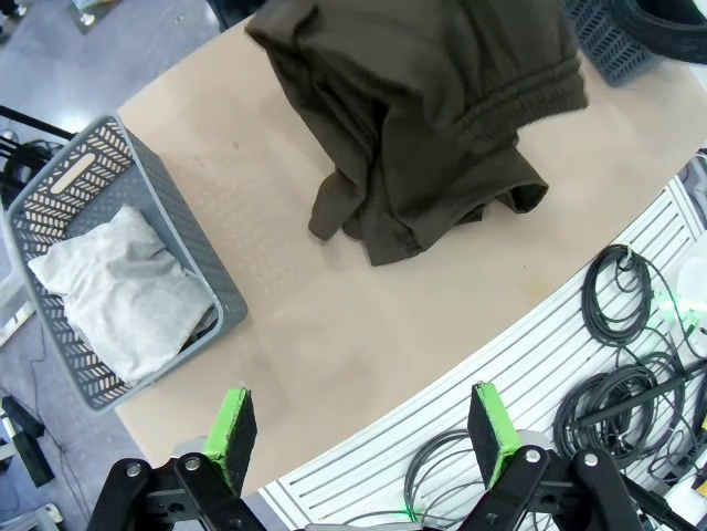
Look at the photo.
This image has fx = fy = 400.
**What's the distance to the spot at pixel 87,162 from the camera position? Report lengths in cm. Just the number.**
44.4

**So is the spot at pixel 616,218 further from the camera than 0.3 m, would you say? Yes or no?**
Yes.

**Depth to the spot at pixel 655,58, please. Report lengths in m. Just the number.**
0.388

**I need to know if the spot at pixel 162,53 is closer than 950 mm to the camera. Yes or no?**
No.

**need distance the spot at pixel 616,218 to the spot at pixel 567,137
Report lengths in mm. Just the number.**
140

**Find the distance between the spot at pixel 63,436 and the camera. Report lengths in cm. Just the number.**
137.7

